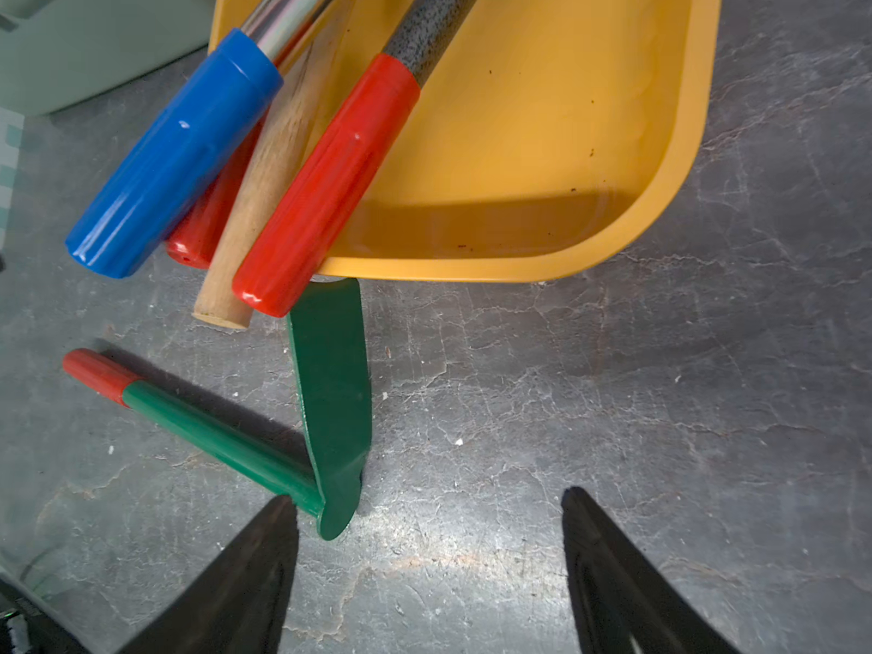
Relative to my gripper, is the blue grip at (185, 148) on the left or the right?
I'd say left.
Relative to my gripper, is the red grip at (322, 196) on the left or the right?
I'd say left.
Homework: in the wrist camera image, how far above or below the gripper axis is the blue grip at (185, 148)?
8 cm up.
